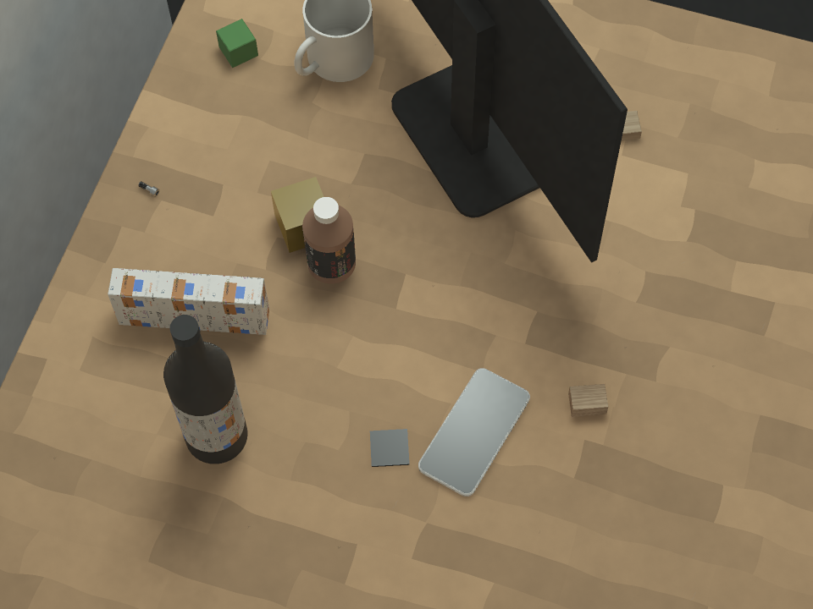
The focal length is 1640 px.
How far away from the viewer does the bottle seen at (329, 241) sit?
a. 0.91 m
b. 1.99 m
=> b
What is the depth value of the surface at (590, 131)?
a. 0.78 m
b. 1.80 m
c. 2.74 m
d. 1.18 m
=> b
If I'm looking through this camera, how far away is the cube seen at (237, 43)?
a. 3.09 m
b. 2.20 m
=> b
What's the distance from my viewpoint to the mug seen at (337, 50)?
a. 3.13 m
b. 1.48 m
c. 4.55 m
d. 2.15 m
=> d
For this image, determine the depth of the box seen at (190, 297).
a. 1.98 m
b. 1.07 m
=> a
distance from camera to the surface at (84, 370)?
a. 2.03 m
b. 4.41 m
=> a
What's the range from the camera to the surface at (356, 249)?
a. 1.07 m
b. 2.10 m
=> b
Say the depth of the surface at (574, 24).
a. 2.26 m
b. 1.58 m
c. 1.10 m
d. 0.77 m
=> a
